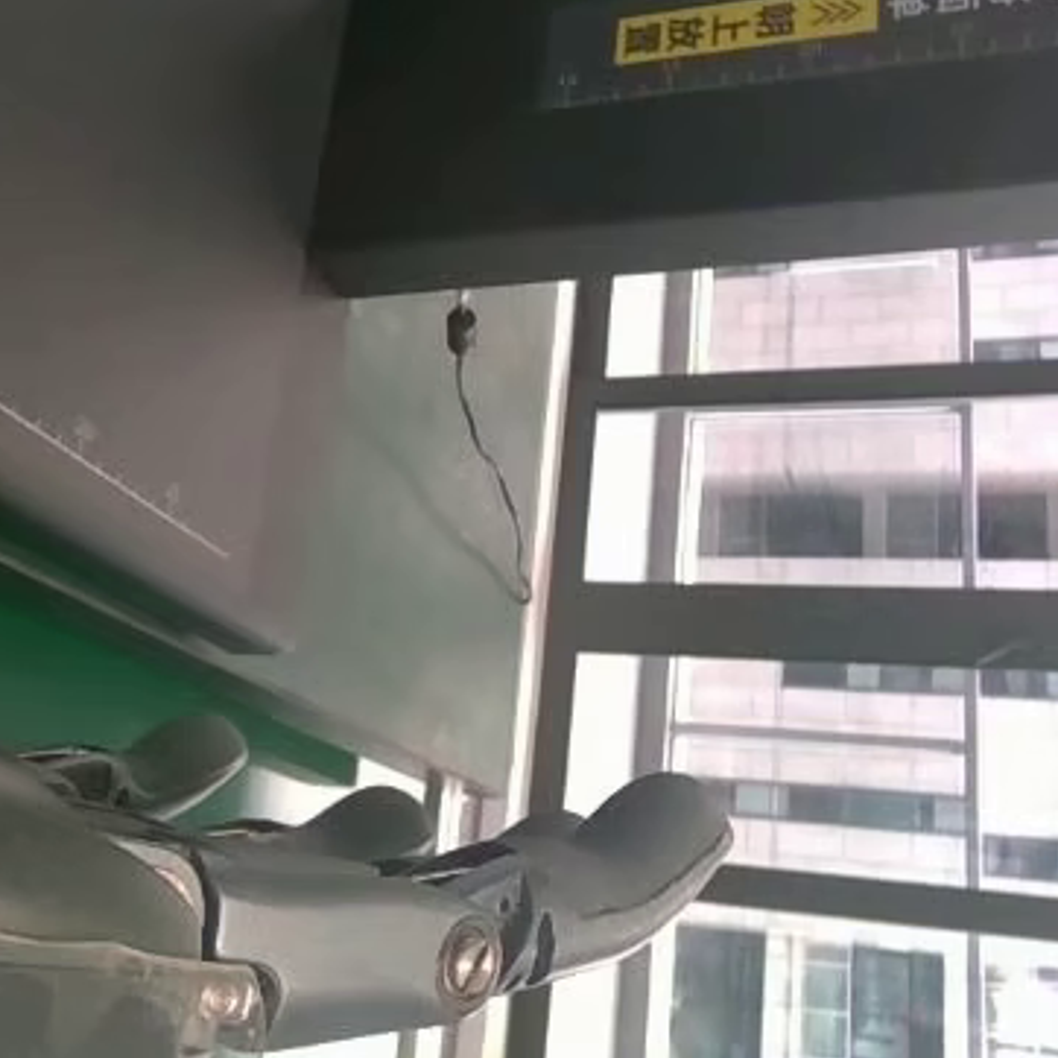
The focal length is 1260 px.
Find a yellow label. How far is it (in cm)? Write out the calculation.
Location: (805, 16)
Endpoints: (618, 43), (878, 6)
Span in pixels = √((878 - 618)² + (43 - 6)²) = 263 px
Real span ≈ 9.0 cm
Distance from the camera = focal length × real span / span in pixels = 1260 × 9.0 / 263 = 43.1 cm
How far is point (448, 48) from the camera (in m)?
0.494
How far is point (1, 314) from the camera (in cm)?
33.1
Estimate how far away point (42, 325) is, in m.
0.346
